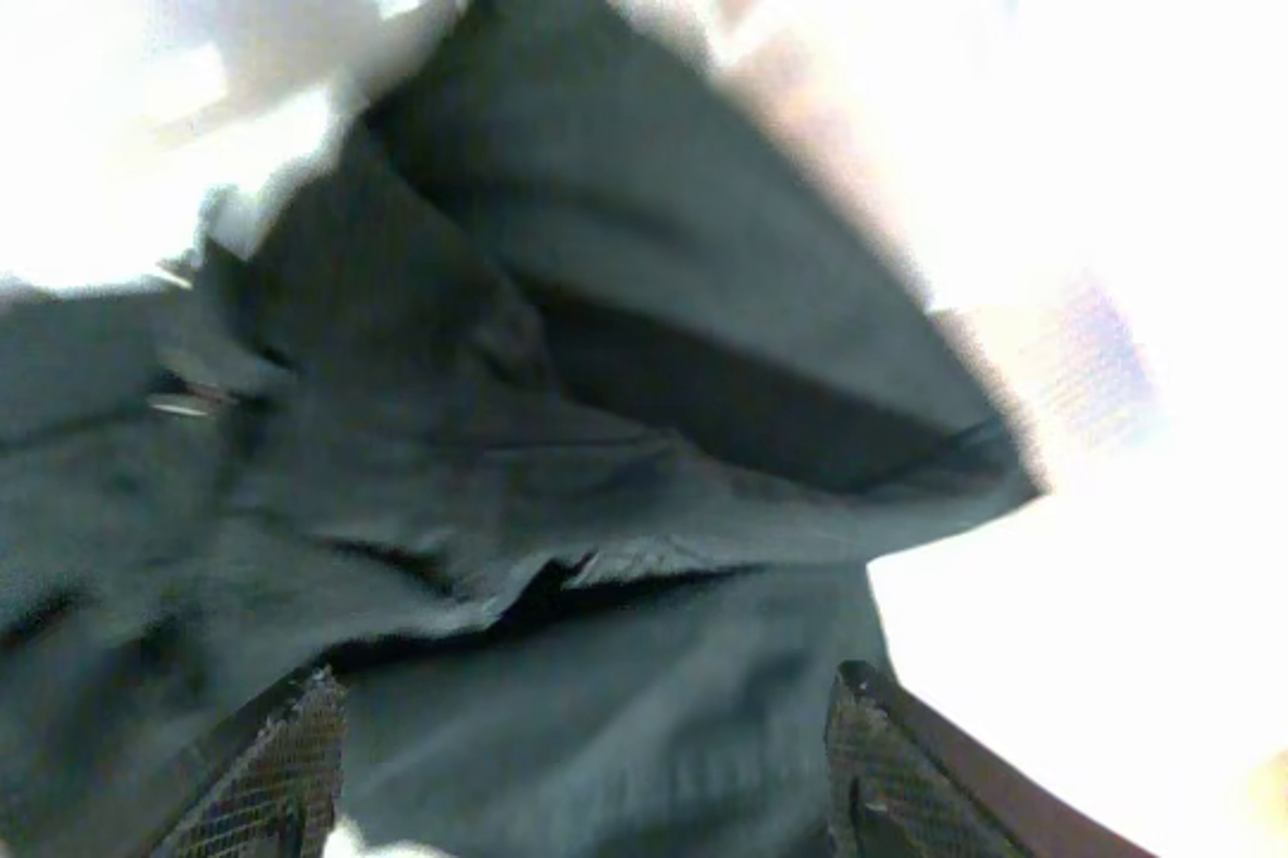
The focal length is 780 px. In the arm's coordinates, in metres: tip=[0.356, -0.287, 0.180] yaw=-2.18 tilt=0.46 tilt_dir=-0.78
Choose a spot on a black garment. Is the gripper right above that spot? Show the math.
Black garment: at (585, 401)
Going straight down, the gripper lands at: (522, 538)
Error right in the picture ≈ 0.023 m
Error up in the picture ≈ 0.044 m
Picture right, in the arm's axes = (cos(yaw), sin(yaw)) = (cos(-2.18), sin(-2.18)) = (-0.572, -0.820)
Picture up, in the arm's axes = (-sin(yaw), cos(yaw)) = (0.820, -0.572)
Move = error right × picture right + error up × picture up = 0.023 × (-0.572, -0.820) + 0.044 × (0.820, -0.572) = (0.023, -0.044) m
New position = tip + move = (0.356, -0.287) + (0.023, -0.044) = (0.379, -0.331) m
Distance to move = √(0.023² + (-0.044)²) = 0.050 m
Lined up (within 0.02 m)? 0.050 ≥ 0.02, so no
